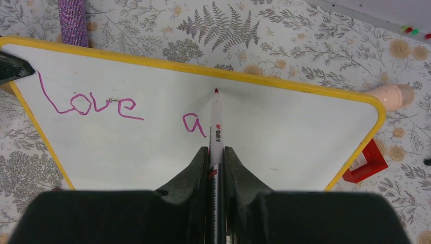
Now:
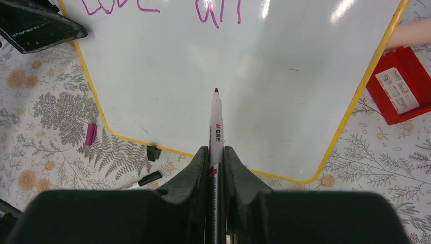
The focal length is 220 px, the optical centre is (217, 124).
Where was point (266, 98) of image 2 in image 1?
hidden
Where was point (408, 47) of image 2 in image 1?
hidden
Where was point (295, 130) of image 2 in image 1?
hidden
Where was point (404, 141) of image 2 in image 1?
hidden
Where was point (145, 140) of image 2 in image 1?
hidden
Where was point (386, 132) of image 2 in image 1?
[343, 185]
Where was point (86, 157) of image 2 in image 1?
hidden
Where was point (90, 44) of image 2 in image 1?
[58, 134]
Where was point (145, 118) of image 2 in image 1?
hidden
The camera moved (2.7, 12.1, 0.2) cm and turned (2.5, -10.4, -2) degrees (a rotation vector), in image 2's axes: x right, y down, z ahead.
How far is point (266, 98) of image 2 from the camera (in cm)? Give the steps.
In image 1: hidden, so can't triangulate
Depth ≈ 25.6 cm
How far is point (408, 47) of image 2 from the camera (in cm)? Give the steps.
In image 1: hidden, so can't triangulate
Depth ≈ 31.8 cm
